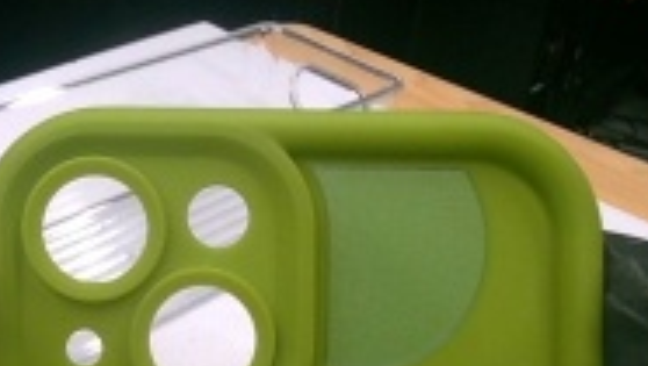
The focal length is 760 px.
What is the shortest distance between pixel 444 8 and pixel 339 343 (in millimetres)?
1529

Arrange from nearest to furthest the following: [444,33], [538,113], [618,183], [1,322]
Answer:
[1,322] → [618,183] → [444,33] → [538,113]

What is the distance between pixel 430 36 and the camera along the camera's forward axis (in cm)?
159.3

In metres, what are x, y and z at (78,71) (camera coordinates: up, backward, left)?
(0.080, -0.526, 0.175)

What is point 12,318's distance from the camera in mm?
81

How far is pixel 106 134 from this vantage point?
84 millimetres

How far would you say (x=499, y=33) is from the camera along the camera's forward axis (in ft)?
5.106

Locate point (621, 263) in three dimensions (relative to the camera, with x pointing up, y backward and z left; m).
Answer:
(-0.009, -0.086, -0.031)

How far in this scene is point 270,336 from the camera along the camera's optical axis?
0.083m

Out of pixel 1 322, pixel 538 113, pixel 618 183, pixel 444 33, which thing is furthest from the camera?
pixel 538 113

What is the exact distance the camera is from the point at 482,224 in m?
0.089

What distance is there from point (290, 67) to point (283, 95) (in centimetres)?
4.9

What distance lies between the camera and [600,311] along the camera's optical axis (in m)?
0.088

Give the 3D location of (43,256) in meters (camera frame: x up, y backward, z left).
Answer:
(-0.008, -0.082, 0.032)

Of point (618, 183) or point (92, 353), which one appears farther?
point (618, 183)

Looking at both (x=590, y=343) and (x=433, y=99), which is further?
(x=433, y=99)

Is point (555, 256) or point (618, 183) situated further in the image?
point (618, 183)

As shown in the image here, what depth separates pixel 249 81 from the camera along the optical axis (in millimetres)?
533

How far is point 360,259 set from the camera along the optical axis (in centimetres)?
8.7

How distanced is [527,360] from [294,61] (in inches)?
20.76

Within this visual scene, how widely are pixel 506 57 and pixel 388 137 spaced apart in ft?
5.076

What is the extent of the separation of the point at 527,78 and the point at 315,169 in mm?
1565

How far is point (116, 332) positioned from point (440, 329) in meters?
0.037
